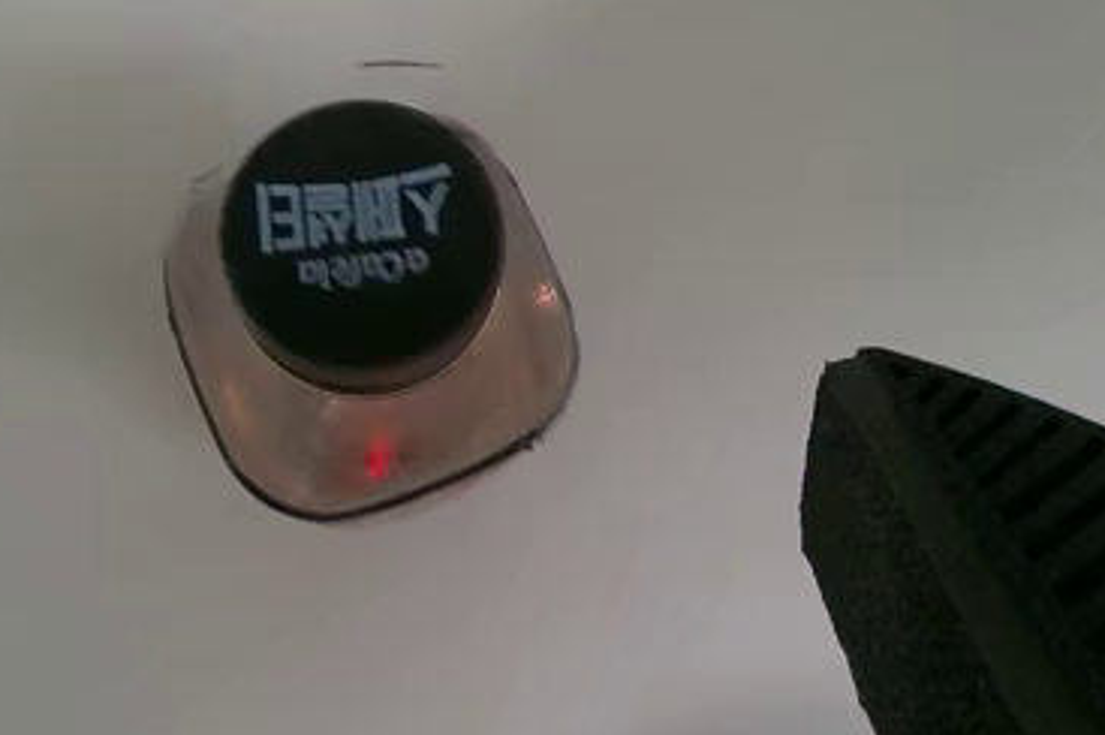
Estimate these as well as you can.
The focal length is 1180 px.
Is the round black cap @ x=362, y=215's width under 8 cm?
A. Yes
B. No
A
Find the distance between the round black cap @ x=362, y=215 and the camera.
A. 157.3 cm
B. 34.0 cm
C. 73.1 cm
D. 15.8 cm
D
